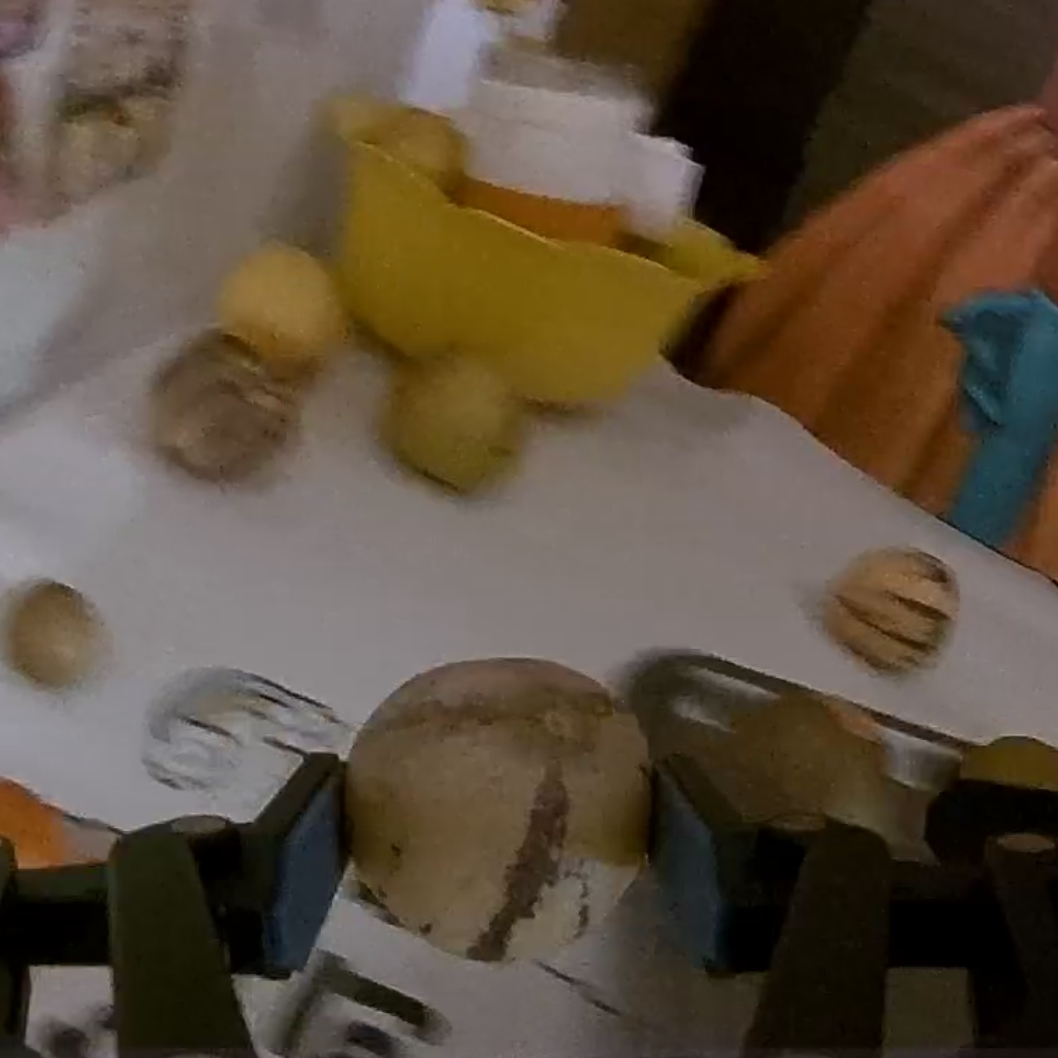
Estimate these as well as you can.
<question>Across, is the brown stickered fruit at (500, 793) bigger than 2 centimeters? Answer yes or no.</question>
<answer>Yes</answer>
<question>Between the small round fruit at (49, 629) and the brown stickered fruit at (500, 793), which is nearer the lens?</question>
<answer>The brown stickered fruit</answer>
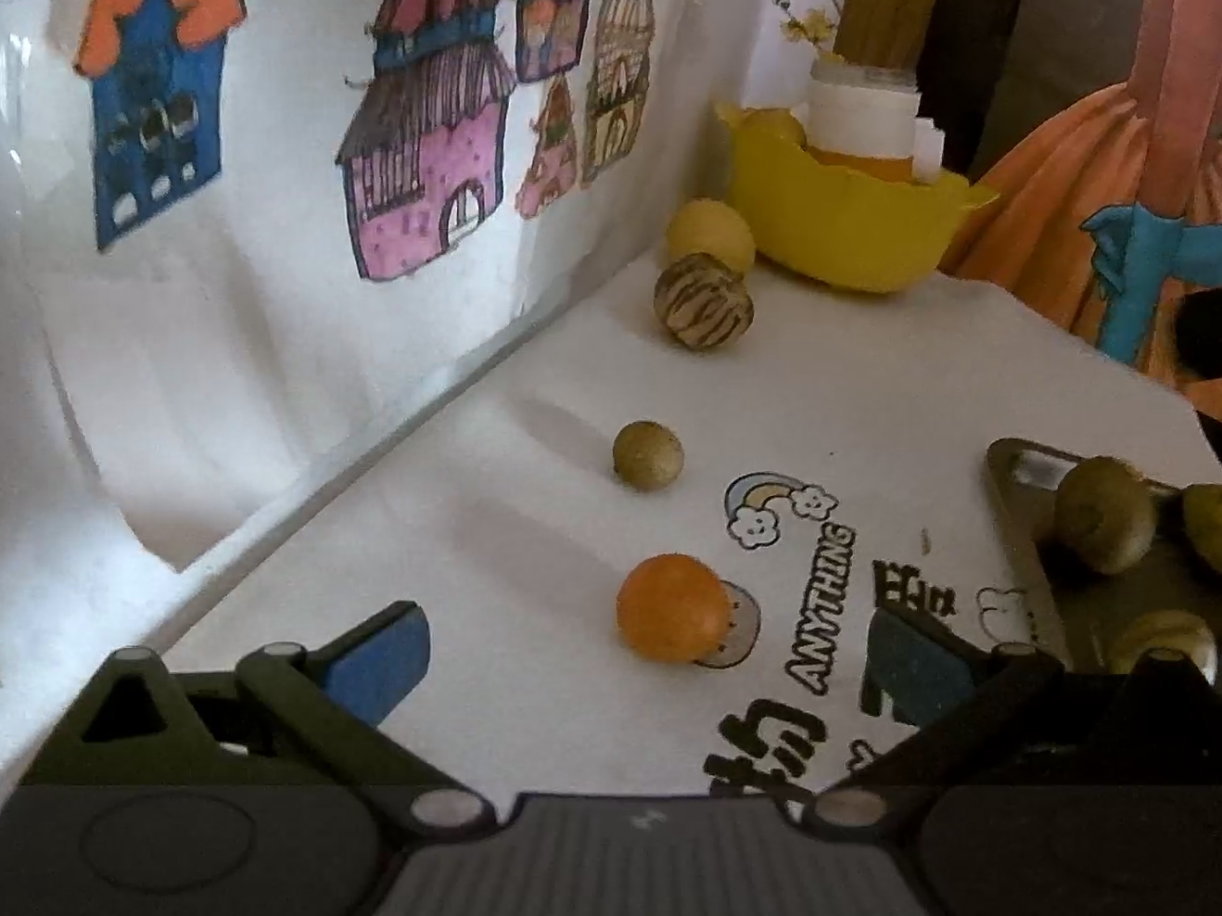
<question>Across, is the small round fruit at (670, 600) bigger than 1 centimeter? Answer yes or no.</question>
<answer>Yes</answer>
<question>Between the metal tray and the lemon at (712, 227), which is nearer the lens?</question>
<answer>The metal tray</answer>
